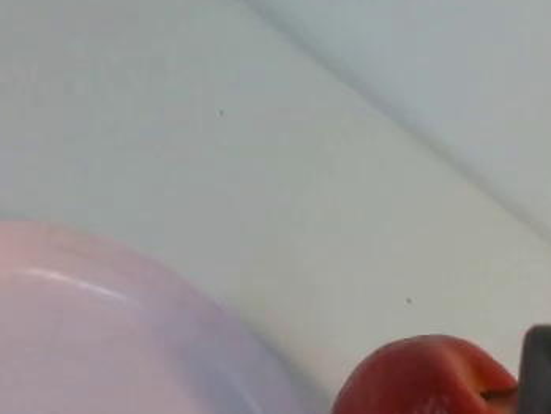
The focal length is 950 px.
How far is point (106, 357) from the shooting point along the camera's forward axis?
13.37 inches

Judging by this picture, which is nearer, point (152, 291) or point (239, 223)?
point (152, 291)

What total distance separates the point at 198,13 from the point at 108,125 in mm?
222

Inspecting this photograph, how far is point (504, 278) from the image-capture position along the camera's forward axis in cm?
67.9

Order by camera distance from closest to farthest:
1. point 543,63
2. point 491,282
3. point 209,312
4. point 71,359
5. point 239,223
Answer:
point 71,359
point 209,312
point 239,223
point 491,282
point 543,63

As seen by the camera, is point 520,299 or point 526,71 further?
point 526,71

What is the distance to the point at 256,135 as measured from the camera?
0.578 metres

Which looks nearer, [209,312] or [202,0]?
[209,312]

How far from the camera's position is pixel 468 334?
1.871 ft

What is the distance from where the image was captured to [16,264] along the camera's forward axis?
32.8cm

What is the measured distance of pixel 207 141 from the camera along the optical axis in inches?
20.80

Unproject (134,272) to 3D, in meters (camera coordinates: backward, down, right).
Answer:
(-0.361, 0.025, -0.054)

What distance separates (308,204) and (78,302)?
231 millimetres

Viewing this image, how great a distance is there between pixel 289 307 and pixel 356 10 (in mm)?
362

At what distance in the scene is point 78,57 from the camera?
0.497 m

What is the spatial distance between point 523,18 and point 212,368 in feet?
1.567

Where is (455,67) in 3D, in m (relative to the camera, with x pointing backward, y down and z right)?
(-0.772, -0.112, 0.144)

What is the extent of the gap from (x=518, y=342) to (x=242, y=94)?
23.5cm

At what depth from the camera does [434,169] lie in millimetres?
755

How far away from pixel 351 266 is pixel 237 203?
80 millimetres

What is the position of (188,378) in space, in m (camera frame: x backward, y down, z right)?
(-0.360, 0.065, -0.033)

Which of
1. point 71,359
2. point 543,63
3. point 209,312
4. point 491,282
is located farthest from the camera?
point 543,63

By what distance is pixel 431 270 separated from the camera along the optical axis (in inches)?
23.79
